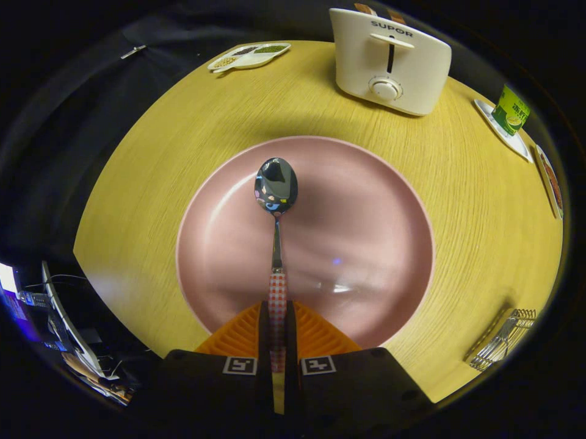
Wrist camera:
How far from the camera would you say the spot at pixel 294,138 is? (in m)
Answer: 0.163
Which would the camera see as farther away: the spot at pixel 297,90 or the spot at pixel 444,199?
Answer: spot at pixel 297,90
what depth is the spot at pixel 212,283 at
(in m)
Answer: 0.156
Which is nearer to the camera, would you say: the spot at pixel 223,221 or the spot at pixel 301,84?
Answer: spot at pixel 223,221
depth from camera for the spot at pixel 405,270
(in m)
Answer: 0.142
